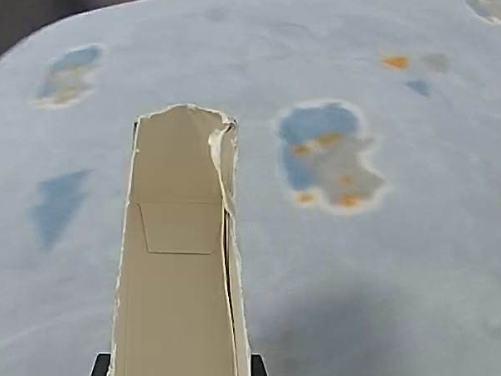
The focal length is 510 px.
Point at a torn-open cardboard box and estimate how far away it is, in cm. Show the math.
Location: (183, 289)
Endpoints: (117, 276), (241, 289)
Span in the image = √((241 − 117)² + (289 − 276)²) = 125 px
Real span ≈ 2.7 cm
Distance from the camera = focal length × real span ÷ span in the image = 510 × 2.7 ÷ 125 = 11.0 cm
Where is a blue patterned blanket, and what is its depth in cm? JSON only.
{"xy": [465, 272], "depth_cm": 19.1}
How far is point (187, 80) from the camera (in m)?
0.32
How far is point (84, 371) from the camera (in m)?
0.21
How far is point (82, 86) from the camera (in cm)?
35.3
